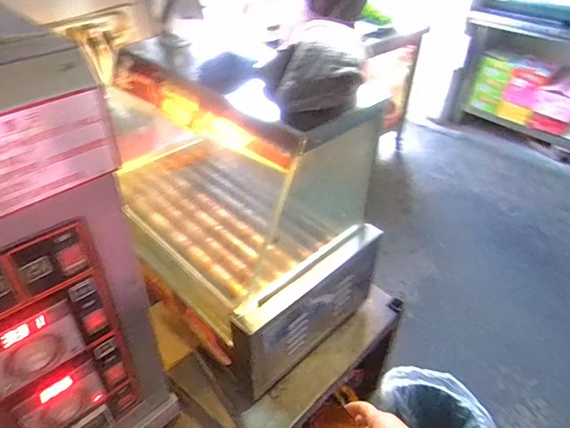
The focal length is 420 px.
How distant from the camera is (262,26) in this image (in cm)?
172.0

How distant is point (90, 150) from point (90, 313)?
0.21 meters

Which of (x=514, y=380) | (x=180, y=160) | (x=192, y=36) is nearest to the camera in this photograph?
(x=180, y=160)

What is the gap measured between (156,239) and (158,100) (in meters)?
0.25

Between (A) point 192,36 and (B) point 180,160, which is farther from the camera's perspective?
(A) point 192,36

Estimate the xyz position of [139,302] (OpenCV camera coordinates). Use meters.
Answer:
(-0.183, 0.111, 0.532)

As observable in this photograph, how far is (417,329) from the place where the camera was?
183.6 centimetres

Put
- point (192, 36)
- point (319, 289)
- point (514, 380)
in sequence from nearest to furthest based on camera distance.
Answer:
point (319, 289), point (514, 380), point (192, 36)

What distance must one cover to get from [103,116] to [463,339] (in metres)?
1.73

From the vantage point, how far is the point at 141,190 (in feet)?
3.19

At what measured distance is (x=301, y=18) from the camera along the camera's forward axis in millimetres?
1594

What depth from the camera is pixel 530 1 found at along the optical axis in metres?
2.09

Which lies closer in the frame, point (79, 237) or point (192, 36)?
point (79, 237)

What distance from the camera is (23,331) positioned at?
1.410ft

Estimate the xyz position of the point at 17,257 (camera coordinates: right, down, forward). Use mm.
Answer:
(-253, 41, 399)

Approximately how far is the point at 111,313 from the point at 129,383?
0.16 meters

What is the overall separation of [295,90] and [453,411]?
0.98m

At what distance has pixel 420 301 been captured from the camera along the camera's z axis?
6.161 feet

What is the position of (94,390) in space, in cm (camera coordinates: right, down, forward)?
(-24.7, 22.9, 55.0)

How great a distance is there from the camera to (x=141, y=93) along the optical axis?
777mm

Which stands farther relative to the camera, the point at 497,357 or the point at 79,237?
the point at 497,357

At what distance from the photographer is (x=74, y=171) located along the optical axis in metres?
0.38

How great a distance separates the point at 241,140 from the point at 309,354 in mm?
438
